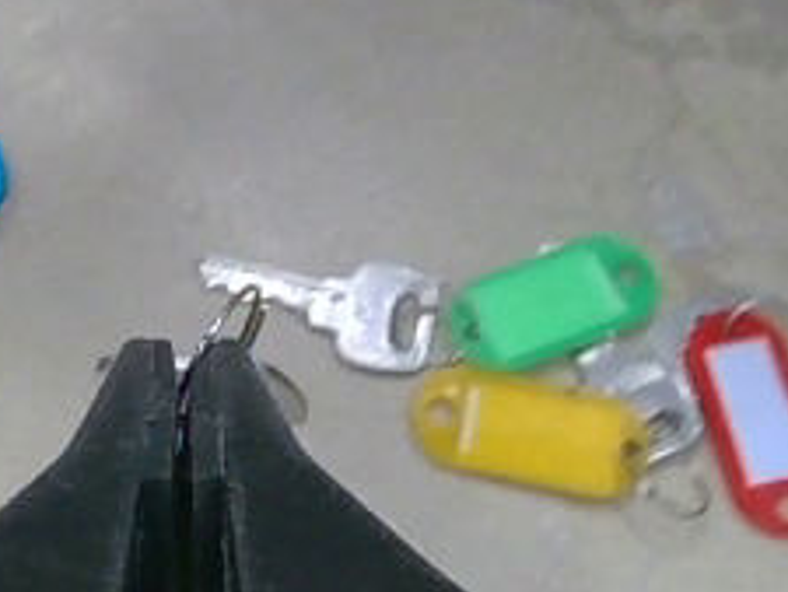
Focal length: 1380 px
Picture-wise, does getting the green-tagged key at x=541, y=310 to the yellow-tagged key at x=527, y=432 require moving it down or up?
=> down
Horizontal direction for moving the yellow-tagged key at x=527, y=432 to the red-tagged key at x=744, y=376? (left/right)
=> right
Which horizontal direction in the frame leads the red-tagged key at x=744, y=376 to the green-tagged key at x=541, y=310?
=> left
Is the yellow-tagged key at x=527, y=432 narrow enough for gripper fingers that max out at 0.01 m? Yes or no?
=> no
Is the green-tagged key at x=541, y=310 under 0.01 m wide? Yes or no?
=> no
